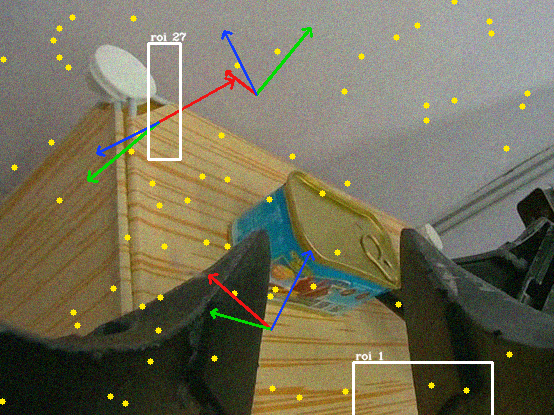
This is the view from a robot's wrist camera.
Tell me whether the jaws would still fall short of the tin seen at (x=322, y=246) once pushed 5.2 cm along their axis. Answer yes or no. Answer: No
